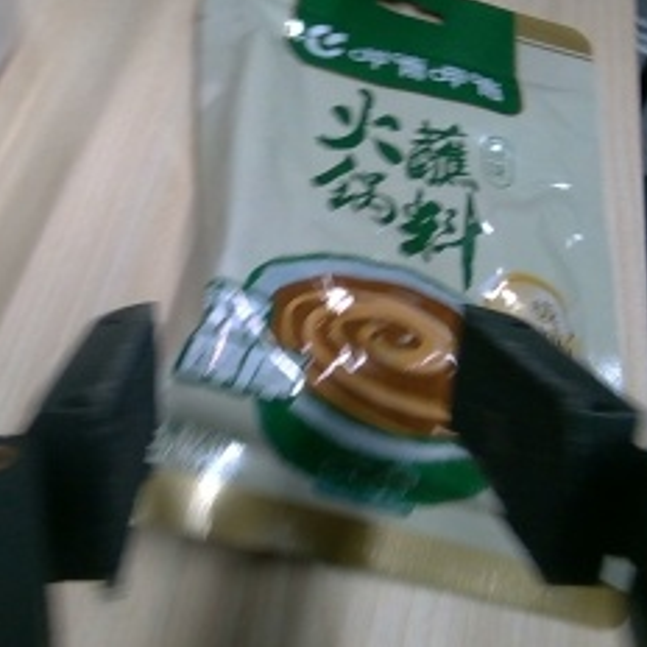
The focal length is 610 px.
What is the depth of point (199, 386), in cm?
12.6
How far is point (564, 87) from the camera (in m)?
0.19
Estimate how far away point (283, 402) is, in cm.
12.6
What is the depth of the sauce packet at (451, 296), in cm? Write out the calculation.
Actual size ≈ 10.8 cm
Opposite edges: (190, 264), (611, 316)
Apparent size = sqrt((611 - 190)^2 + (316 - 264)^2) = 424 px
Depth = focal length * actual size / apparent size = 610 * 10.8 / 424 = 15.5 cm
